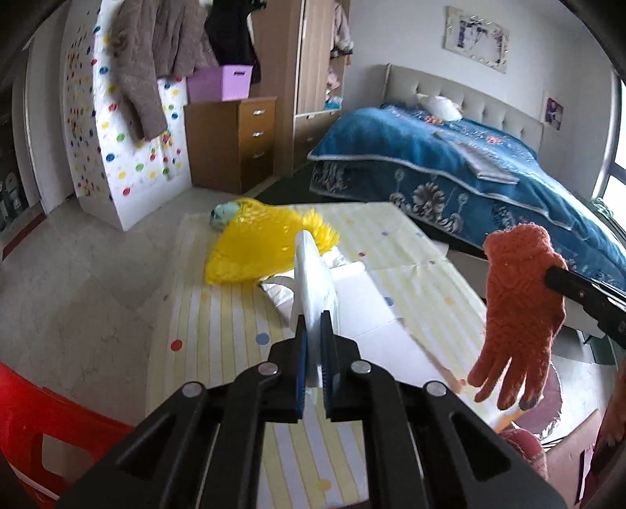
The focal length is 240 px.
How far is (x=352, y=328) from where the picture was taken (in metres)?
0.257

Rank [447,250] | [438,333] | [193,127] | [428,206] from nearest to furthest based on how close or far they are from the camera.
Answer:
[438,333] < [428,206] < [447,250] < [193,127]

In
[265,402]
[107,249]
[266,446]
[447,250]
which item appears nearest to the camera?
[265,402]

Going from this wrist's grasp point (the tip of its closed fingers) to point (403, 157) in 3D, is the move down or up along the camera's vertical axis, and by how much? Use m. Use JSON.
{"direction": "up", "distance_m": 0.276}

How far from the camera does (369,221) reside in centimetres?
44.0

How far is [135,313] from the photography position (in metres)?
0.700

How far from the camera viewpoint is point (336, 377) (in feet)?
0.241

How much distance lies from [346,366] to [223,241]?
0.909 feet

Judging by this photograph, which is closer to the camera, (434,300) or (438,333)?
(438,333)

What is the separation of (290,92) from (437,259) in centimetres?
140.0

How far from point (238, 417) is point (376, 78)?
105.88 inches

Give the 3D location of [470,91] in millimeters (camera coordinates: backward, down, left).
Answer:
(-1480, -1660, -1516)

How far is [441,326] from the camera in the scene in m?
0.263

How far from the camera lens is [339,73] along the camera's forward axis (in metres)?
1.819

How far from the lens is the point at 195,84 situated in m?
1.000

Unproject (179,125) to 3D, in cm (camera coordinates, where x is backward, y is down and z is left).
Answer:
(-113.3, -84.8, 81.1)

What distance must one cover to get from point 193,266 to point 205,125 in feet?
4.094

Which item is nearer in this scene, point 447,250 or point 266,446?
point 266,446

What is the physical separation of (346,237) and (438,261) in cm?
16.2

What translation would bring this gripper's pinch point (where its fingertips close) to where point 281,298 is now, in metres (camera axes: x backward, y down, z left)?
(-0.134, 0.003, 0.034)

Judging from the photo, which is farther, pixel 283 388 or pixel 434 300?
pixel 434 300

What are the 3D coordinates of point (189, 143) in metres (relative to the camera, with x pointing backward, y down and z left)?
(-1.251, -0.766, 0.777)

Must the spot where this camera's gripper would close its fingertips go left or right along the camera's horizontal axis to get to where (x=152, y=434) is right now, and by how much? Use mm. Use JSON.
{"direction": "left", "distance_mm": 44}

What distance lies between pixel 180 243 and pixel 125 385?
556 mm

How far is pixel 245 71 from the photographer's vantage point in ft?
3.382

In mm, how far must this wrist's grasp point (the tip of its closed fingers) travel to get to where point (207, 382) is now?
141

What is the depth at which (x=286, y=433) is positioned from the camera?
0.167 m
